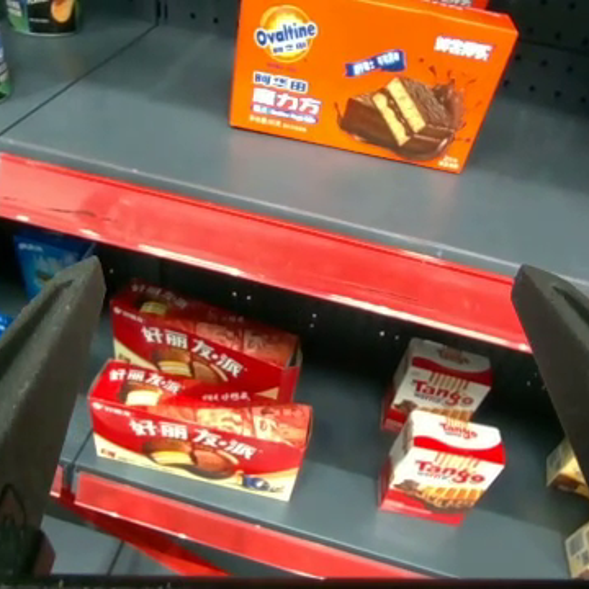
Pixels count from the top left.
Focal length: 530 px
**I'm wondering whether the orange cake box at (445, 463) is less wide than 2 inches. Return a boolean.**
false

**How far into the scene is the orange cake box at (445, 463), counting from the camera?**
approx. 22.1 inches

